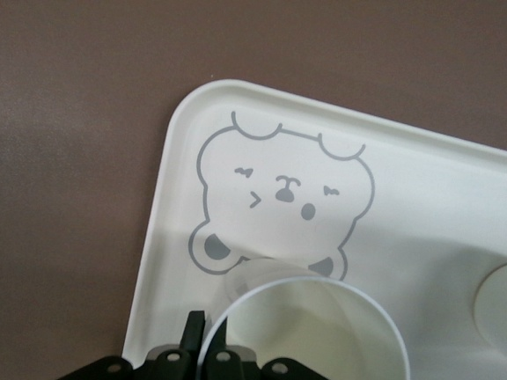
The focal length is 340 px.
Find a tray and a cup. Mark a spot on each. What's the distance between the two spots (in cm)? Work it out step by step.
Tray: pixel (388, 207), depth ≈ 19.9 cm
Cup: pixel (284, 311), depth ≈ 19.9 cm
Difference in the image plane ≈ 8.7 cm
Depth difference = 19.9 - 19.9 = 0.0 cm
Distance = √(difference in the image plane² + depth difference²) = √(8.7² + 0.0²) = 8.7 cm
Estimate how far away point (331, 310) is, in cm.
18.8
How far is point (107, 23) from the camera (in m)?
0.177
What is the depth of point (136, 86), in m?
0.181
